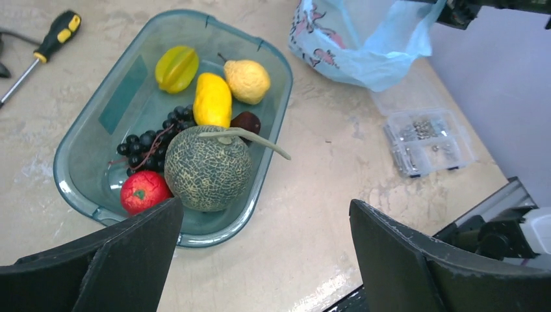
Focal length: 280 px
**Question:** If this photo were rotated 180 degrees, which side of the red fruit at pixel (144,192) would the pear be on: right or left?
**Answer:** left

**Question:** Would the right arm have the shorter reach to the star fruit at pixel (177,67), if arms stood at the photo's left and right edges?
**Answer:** no

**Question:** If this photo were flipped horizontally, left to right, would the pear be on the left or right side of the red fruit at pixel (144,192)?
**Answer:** left

